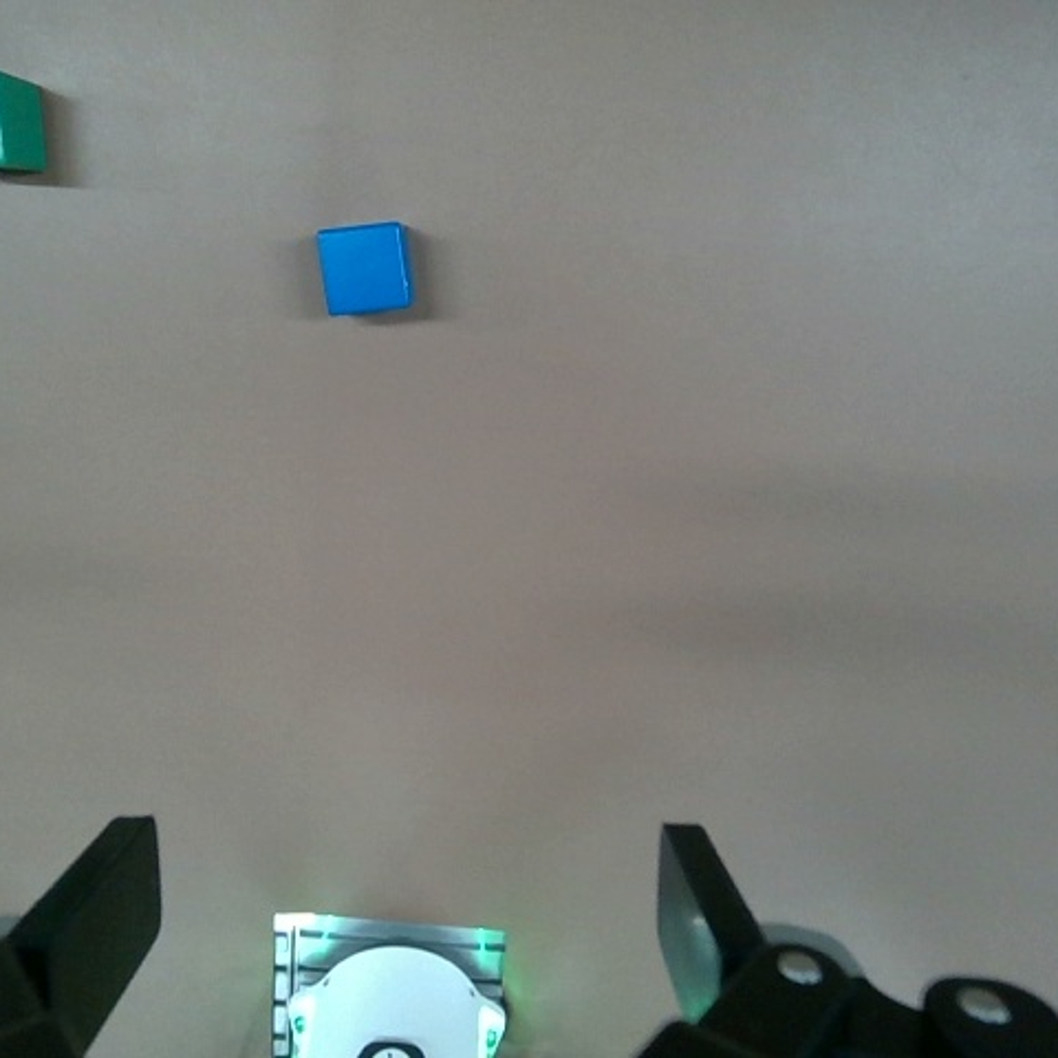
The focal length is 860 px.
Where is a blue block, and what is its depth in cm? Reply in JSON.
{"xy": [369, 254], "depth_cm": 50.4}
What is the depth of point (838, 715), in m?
0.654
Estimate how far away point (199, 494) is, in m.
0.599
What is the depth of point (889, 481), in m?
0.597
